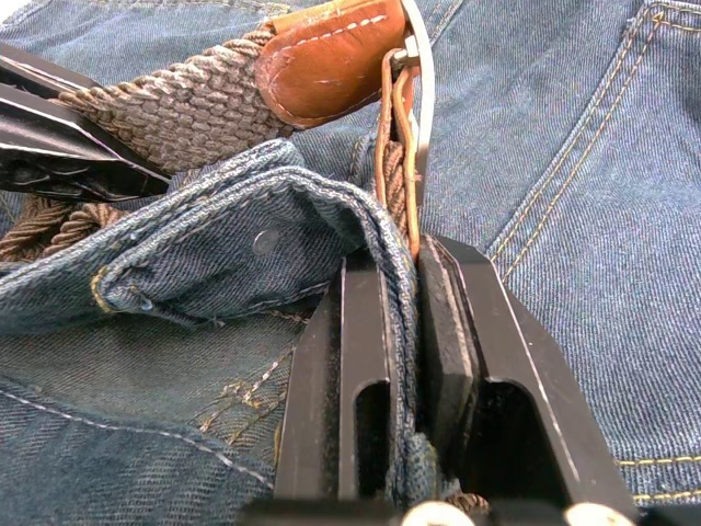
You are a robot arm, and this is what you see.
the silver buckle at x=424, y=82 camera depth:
9.5 centimetres.
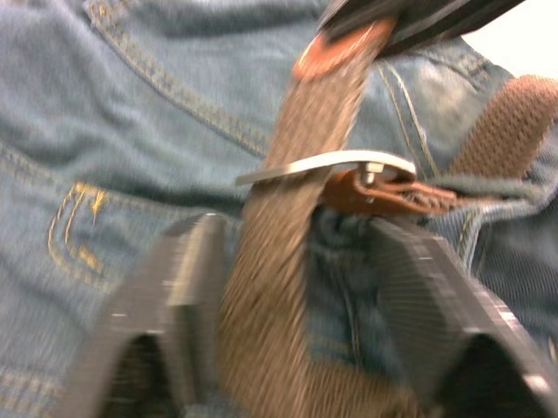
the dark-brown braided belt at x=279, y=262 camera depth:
7.8 centimetres.
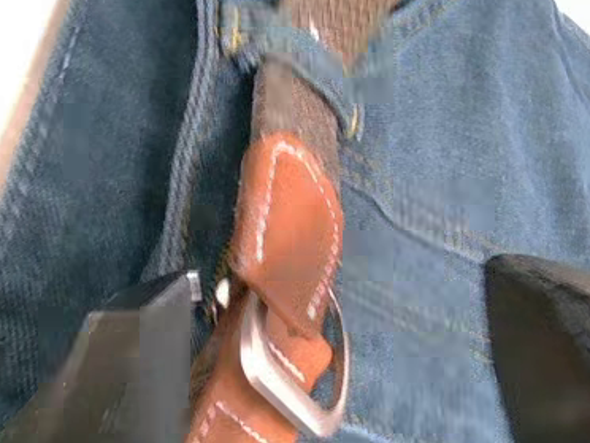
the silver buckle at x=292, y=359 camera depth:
12.2 centimetres.
